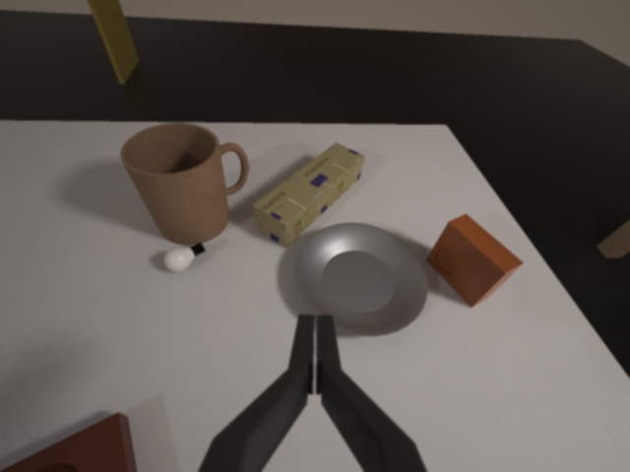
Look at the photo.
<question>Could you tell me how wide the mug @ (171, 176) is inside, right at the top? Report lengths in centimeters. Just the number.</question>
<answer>8.9</answer>
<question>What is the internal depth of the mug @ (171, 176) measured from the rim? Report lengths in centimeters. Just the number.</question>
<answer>10.4</answer>
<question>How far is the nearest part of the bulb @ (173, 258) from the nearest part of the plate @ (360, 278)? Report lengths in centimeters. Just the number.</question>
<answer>10.7</answer>
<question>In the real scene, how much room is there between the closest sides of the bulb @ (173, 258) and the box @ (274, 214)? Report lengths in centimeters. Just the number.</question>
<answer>7.0</answer>
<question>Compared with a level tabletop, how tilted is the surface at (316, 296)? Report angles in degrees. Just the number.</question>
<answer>27</answer>
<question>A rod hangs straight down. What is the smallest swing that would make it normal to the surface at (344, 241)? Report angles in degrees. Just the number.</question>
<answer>28</answer>
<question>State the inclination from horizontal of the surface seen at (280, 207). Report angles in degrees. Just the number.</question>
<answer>0</answer>
